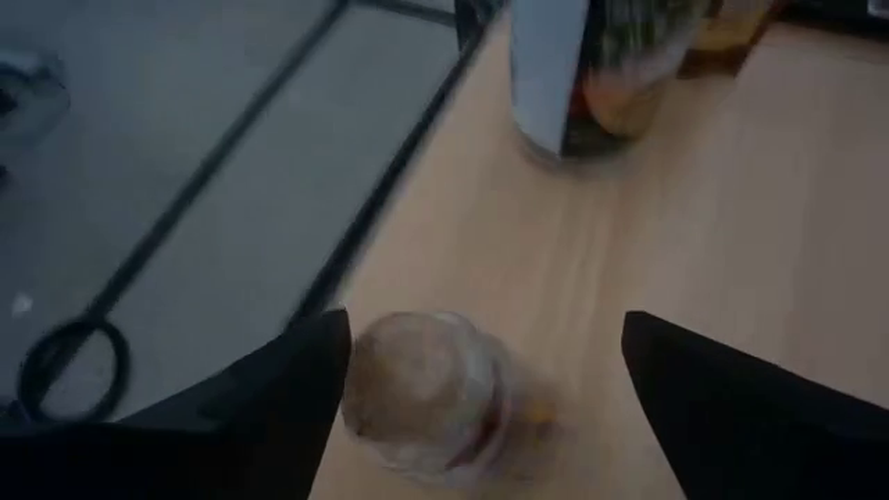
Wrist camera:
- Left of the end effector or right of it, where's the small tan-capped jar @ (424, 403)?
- Left
